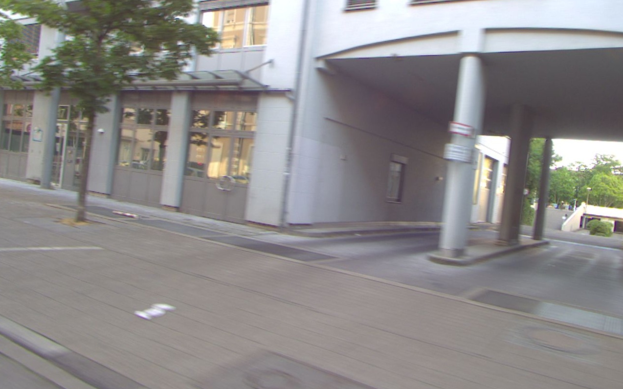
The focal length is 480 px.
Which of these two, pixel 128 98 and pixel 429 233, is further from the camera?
pixel 429 233

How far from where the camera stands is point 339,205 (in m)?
13.9

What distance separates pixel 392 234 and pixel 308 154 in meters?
4.41

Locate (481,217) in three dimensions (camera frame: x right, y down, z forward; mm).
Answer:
(11179, 1441, 31080)

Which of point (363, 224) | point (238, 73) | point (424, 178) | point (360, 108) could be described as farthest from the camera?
point (424, 178)

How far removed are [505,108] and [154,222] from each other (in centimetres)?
1090

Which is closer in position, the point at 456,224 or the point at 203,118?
the point at 456,224

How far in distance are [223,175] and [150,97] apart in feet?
13.2

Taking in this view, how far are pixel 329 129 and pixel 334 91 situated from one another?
0.99m

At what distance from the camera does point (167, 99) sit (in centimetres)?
1496

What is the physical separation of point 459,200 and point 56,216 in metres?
8.54

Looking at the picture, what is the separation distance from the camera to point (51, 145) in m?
17.1

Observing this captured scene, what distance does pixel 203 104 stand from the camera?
1409 centimetres

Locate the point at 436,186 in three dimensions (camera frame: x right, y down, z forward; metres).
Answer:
(5.34, -0.33, 20.27)

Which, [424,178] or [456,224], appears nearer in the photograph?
[456,224]

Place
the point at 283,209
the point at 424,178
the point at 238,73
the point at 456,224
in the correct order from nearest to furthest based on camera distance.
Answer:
the point at 456,224, the point at 283,209, the point at 238,73, the point at 424,178

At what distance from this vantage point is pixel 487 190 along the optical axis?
31781 millimetres

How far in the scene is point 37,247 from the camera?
25.2ft

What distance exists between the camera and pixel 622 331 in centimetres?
574

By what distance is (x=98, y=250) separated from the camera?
766 centimetres

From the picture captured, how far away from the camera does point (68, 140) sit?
58.9ft

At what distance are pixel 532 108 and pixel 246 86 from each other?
8.63m

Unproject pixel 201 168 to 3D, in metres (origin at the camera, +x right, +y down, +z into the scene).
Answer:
(-3.11, -0.70, 14.00)
